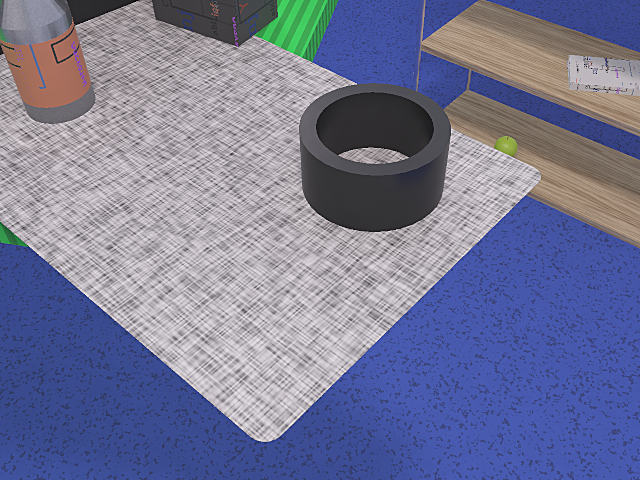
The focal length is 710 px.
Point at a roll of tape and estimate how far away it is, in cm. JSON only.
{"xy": [369, 184], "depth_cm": 43.2}
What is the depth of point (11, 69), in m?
0.525
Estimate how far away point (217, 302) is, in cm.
42.3
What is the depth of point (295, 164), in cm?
51.0
